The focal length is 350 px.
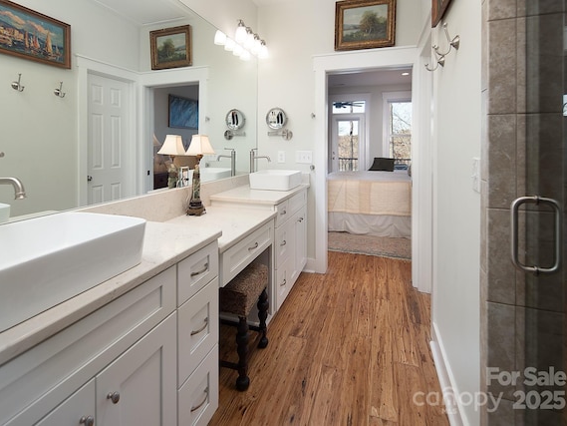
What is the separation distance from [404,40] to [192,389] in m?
3.10

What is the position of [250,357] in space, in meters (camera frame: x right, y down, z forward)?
(-0.19, 0.85, 2.04)

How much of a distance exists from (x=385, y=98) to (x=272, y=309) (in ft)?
24.1

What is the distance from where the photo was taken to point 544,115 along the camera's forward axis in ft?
3.37

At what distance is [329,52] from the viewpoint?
3.25 meters

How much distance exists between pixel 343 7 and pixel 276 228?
7.10 feet

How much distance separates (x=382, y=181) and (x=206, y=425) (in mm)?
4021

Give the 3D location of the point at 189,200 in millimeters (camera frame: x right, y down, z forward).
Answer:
(-582, -80, 2141)

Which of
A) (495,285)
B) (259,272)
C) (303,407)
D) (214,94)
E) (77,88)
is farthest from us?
(214,94)

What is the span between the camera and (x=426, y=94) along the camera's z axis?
2.91m

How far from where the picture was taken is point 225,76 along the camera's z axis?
9.19 ft

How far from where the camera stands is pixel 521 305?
1086mm

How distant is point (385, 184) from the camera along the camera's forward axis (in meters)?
4.73

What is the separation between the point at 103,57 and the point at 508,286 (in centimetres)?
177

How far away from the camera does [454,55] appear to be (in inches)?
61.8

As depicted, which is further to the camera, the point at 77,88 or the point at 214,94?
the point at 214,94

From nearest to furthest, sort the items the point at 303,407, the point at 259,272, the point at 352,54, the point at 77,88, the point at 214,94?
the point at 77,88
the point at 303,407
the point at 259,272
the point at 214,94
the point at 352,54

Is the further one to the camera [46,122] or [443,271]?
[443,271]

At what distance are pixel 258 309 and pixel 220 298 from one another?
0.45 m

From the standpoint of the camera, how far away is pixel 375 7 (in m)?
3.08

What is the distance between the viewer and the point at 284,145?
3.44 m

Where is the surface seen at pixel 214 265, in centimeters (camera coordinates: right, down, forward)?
(-28, 21, 141)

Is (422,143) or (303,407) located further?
(422,143)
